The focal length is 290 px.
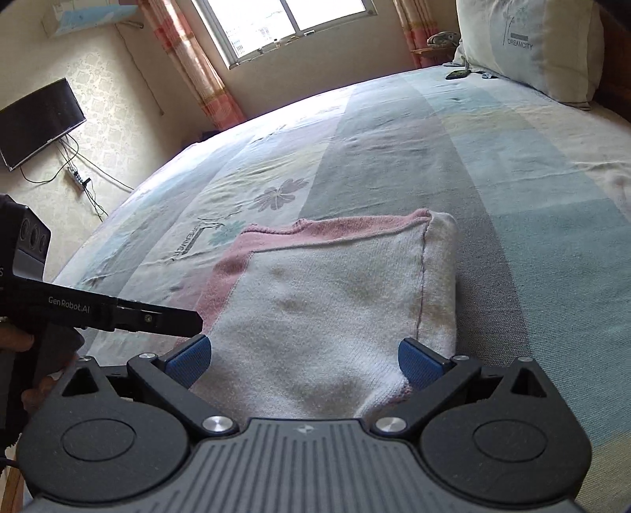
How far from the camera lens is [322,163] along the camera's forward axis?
1.675 ft

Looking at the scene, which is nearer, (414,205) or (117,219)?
(414,205)

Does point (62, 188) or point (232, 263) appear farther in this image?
point (62, 188)

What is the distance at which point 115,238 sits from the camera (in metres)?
0.788

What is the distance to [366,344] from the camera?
16.5cm

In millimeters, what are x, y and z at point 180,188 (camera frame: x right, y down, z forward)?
(-395, -259, 833)

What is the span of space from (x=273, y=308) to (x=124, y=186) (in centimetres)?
228.0

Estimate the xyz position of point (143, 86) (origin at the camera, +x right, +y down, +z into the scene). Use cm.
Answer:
(-150.6, -170.4, 200.8)

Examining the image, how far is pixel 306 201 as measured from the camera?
1.393ft

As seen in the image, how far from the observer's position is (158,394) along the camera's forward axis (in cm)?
6.3

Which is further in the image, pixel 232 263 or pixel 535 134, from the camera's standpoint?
pixel 535 134

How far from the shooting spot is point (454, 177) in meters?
0.326

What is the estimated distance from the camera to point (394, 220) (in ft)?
0.778

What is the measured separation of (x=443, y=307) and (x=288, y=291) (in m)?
0.116

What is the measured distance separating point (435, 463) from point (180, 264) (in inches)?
18.00

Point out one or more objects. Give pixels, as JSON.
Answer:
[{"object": "window", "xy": [296, 23]}, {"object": "dark screen", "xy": [40, 118]}]

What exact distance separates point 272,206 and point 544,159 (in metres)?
0.421

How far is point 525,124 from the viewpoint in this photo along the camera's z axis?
1.183 feet
